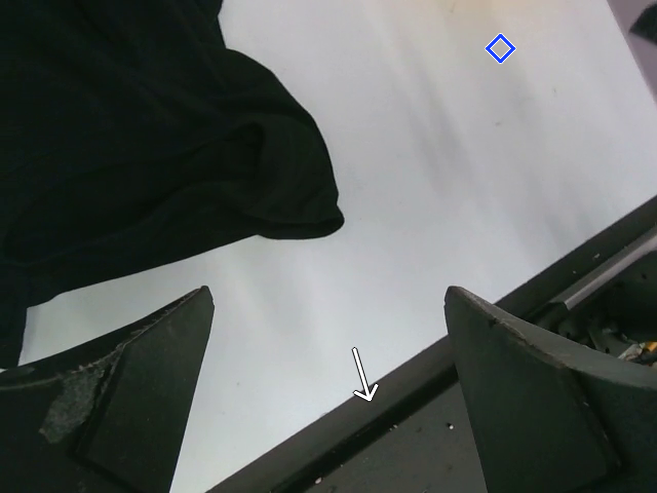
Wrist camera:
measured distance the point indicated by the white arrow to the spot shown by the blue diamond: 41 cm
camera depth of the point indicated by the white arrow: 35 cm
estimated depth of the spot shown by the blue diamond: 46 cm
